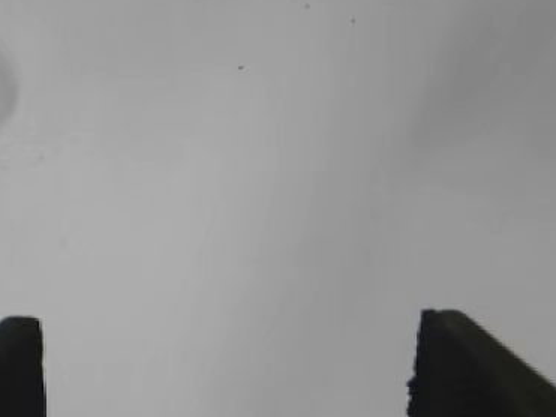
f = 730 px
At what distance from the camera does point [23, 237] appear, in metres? about 0.237 metres
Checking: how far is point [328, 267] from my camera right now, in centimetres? about 25.2 centimetres
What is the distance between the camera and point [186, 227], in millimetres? about 241 millimetres
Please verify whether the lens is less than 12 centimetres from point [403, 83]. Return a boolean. false
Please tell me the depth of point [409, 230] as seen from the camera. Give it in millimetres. about 250 millimetres
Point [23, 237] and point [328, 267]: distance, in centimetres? about 10.2 centimetres
